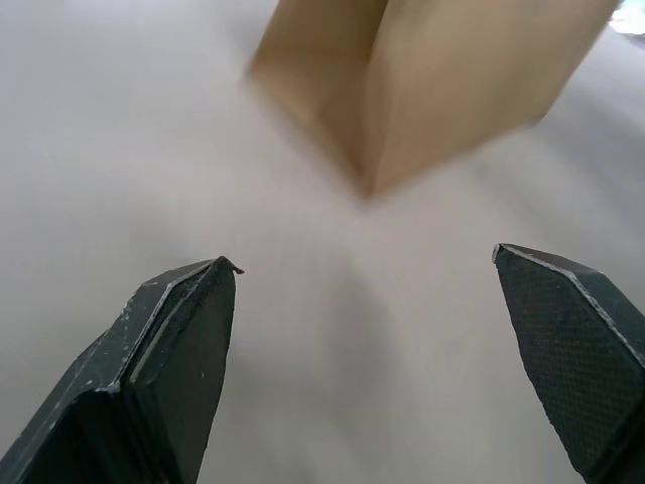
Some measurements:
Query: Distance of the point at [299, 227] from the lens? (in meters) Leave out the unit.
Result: 0.157
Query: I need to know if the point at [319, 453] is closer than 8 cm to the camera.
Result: no
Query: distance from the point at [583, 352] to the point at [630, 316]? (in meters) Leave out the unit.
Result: 0.009
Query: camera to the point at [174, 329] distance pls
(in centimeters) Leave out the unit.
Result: 6.5
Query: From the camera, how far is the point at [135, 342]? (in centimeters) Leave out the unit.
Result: 6.1
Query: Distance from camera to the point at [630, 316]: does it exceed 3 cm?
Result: yes
